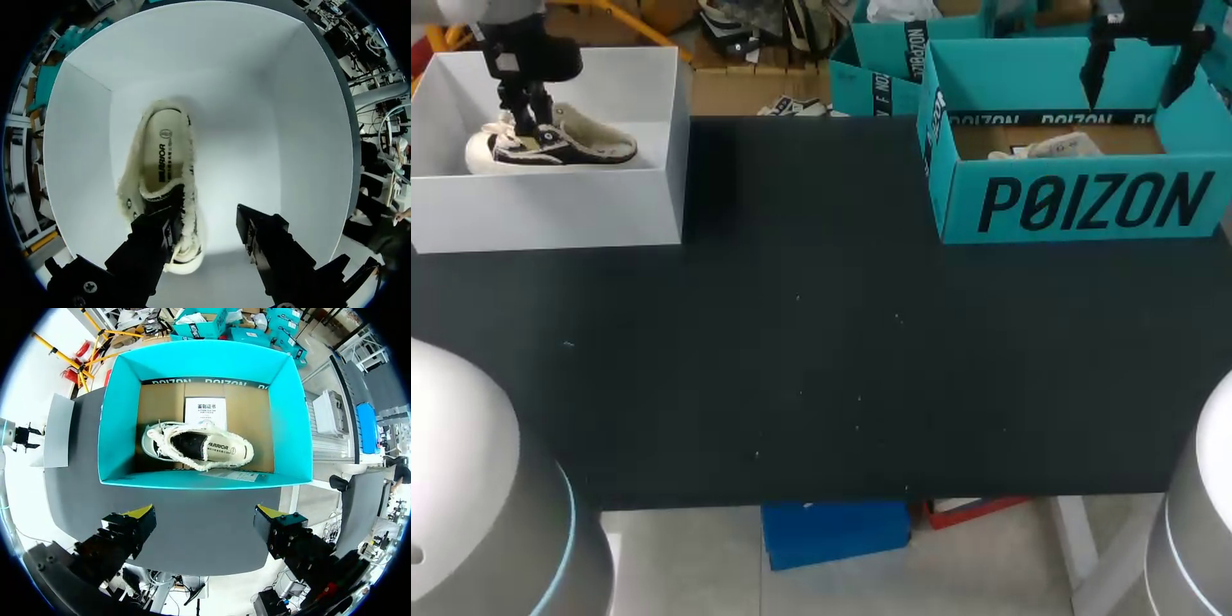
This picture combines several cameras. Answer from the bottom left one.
I'd like the distance from the camera to pixel (119, 490). Answer in mm. Leave out the unit.
346
Estimate depth: the teal box at (206, 478). Answer in mm. Leave out the unit.
238
pixel (271, 377) further from lens than pixel (229, 385)
Answer yes or no.
No.
Estimate the distance that separates the teal box at (206, 478) and pixel (282, 426). Answer in mm. Leave out the unit.
231
How far is pixel (299, 408) from me, looking through this camera, in mm? Leave out the unit.
217
